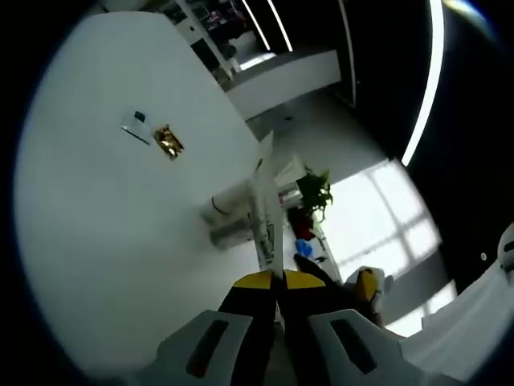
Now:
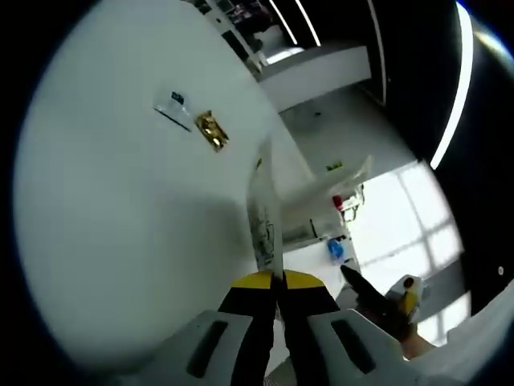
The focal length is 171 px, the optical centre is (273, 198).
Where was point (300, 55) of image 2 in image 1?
[272, 61]
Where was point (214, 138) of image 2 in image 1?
[170, 149]
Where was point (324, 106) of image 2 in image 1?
[295, 110]
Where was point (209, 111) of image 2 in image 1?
[166, 125]
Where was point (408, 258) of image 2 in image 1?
[385, 254]
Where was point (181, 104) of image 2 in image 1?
[142, 121]
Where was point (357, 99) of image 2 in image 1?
[327, 102]
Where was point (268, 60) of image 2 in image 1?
[241, 66]
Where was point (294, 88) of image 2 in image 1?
[264, 93]
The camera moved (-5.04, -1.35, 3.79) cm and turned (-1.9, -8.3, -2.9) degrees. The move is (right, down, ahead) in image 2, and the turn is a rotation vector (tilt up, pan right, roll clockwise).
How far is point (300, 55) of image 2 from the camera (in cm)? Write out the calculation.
Match in image 1: (272, 61)
Lens distortion: too large to triangulate
Depth ≈ 199.9 cm
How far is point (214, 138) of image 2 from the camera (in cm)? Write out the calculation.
Match in image 1: (170, 149)
Lens distortion: too large to triangulate
Depth ≈ 23.1 cm
